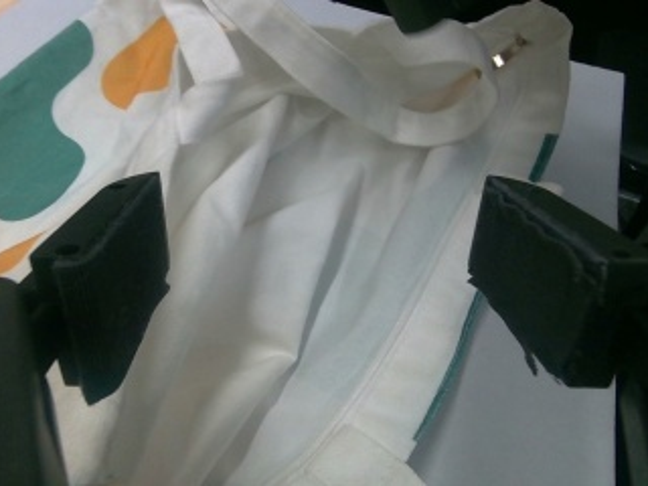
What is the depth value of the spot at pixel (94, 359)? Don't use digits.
eight centimetres
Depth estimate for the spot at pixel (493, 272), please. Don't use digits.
ten centimetres
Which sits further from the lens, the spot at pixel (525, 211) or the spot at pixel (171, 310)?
the spot at pixel (171, 310)
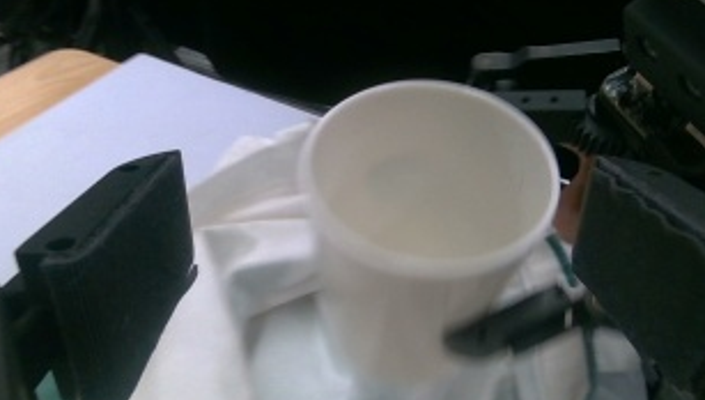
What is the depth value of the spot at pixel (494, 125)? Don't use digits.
sixteen centimetres
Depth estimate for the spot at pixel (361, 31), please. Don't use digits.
one hundred fifteen centimetres
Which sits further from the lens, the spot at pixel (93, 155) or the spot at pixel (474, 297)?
the spot at pixel (93, 155)
